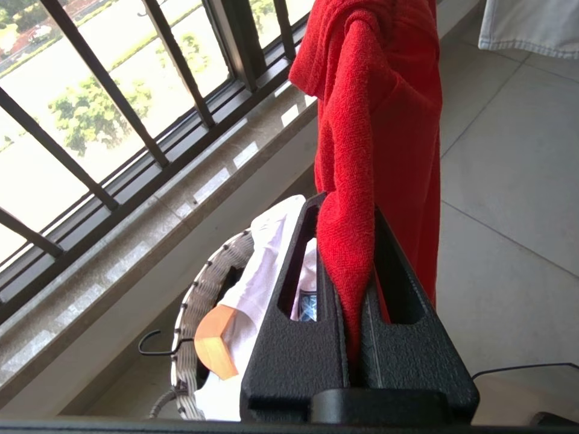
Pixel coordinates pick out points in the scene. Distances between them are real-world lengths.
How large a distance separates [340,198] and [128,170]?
0.81 metres

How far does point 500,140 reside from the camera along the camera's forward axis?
3.611 ft

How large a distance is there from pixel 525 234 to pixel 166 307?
892 mm

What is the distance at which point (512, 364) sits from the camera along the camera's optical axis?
800 millimetres

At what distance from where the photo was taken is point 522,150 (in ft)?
3.51

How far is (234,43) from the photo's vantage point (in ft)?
2.58

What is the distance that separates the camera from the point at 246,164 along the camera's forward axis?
855mm

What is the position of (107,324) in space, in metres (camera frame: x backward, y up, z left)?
(-0.801, -0.219, 0.369)

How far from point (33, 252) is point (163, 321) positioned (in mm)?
329

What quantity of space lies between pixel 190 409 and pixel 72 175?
46.6 centimetres

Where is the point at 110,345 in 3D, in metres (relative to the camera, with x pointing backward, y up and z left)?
(-0.847, -0.276, 0.385)

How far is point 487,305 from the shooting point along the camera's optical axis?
873 millimetres

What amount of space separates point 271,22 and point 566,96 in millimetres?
912

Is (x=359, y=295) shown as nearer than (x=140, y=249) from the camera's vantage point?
Yes

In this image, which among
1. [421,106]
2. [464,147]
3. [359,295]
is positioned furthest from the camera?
[464,147]

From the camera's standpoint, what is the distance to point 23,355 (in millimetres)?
713

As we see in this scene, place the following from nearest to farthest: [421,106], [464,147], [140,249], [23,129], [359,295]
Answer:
[359,295]
[421,106]
[23,129]
[140,249]
[464,147]

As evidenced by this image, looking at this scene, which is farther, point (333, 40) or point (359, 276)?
point (333, 40)

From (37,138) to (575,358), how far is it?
3.546 ft

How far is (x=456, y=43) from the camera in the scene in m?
1.34

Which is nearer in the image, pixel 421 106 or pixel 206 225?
pixel 421 106

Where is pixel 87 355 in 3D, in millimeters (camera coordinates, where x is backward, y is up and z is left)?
(-809, -286, 415)

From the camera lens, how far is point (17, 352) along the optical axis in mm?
717
